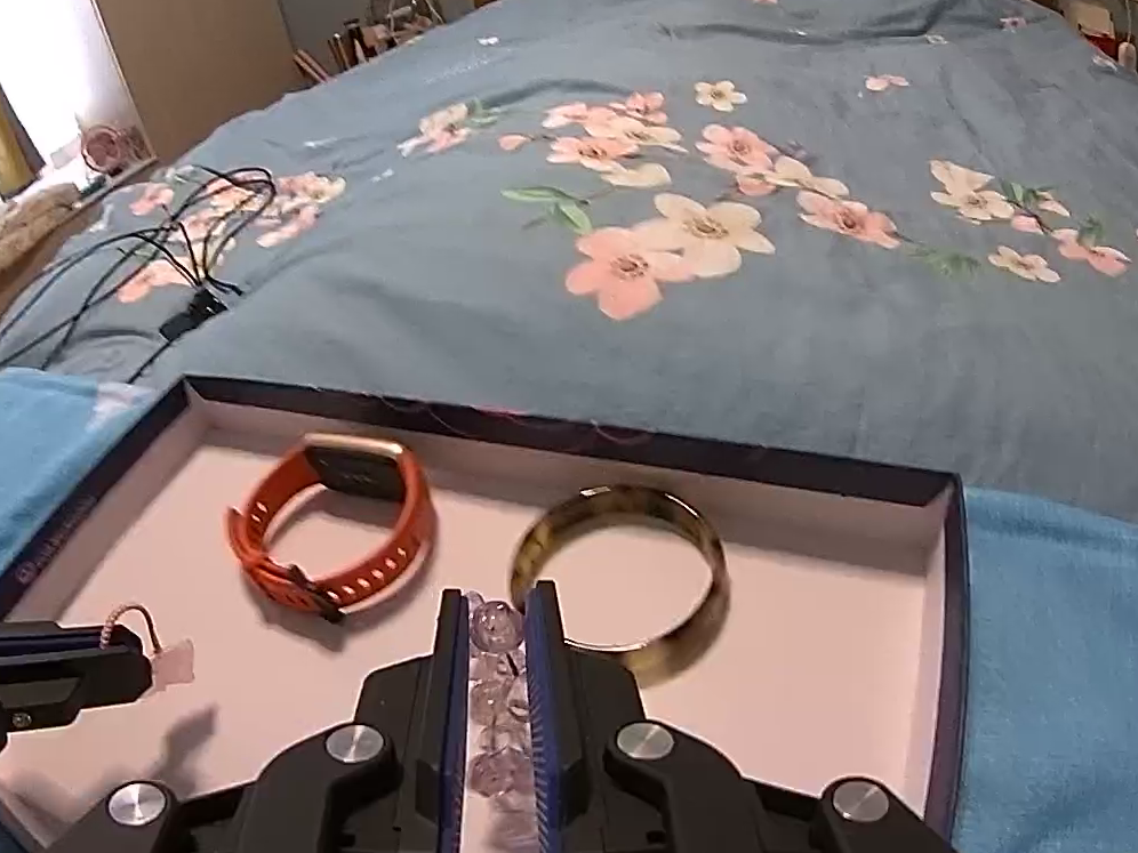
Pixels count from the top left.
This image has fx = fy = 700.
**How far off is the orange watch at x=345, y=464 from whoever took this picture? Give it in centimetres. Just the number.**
23.7

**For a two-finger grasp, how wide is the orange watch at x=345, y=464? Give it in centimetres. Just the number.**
6.5

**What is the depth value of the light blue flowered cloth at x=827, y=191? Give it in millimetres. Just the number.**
525

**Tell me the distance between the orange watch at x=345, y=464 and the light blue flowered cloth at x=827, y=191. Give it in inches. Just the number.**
19.5

